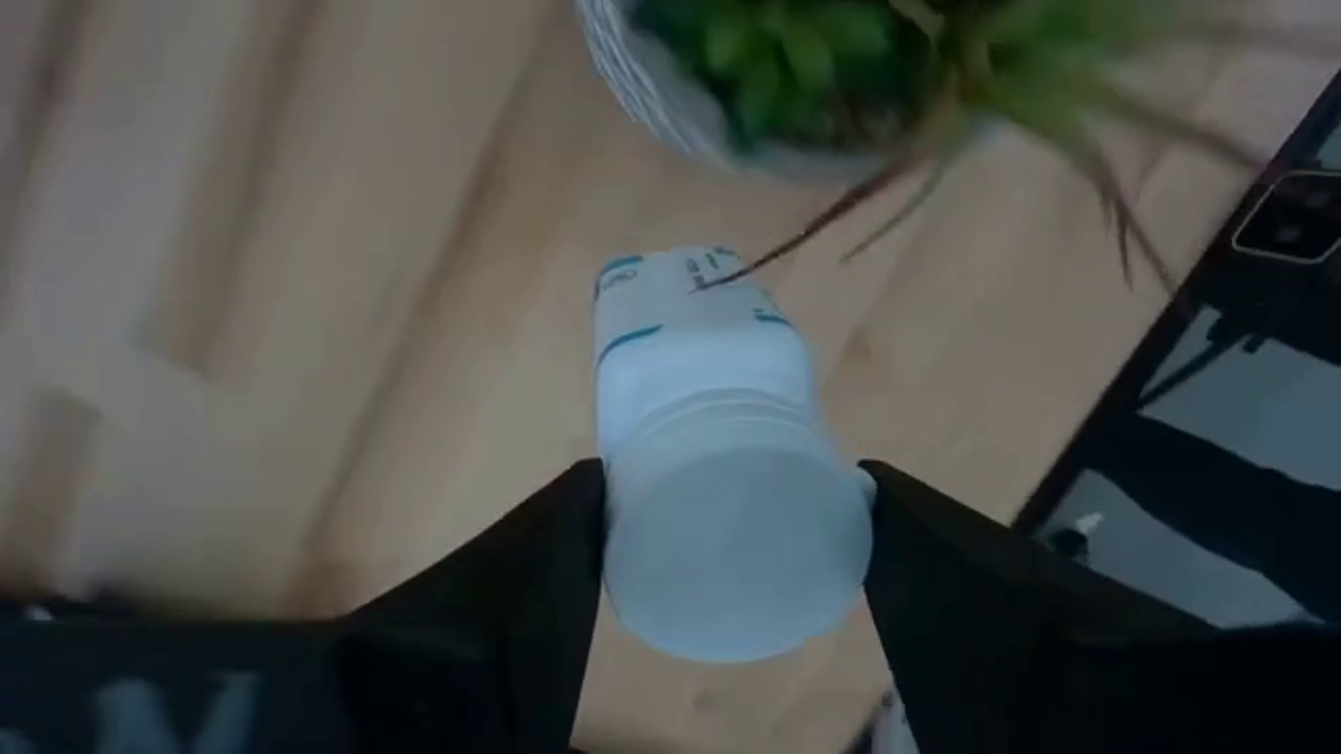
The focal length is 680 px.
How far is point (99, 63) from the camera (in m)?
0.241
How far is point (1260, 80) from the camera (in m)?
0.325
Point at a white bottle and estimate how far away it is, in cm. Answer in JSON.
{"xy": [738, 543], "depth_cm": 9.7}
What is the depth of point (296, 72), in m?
0.253
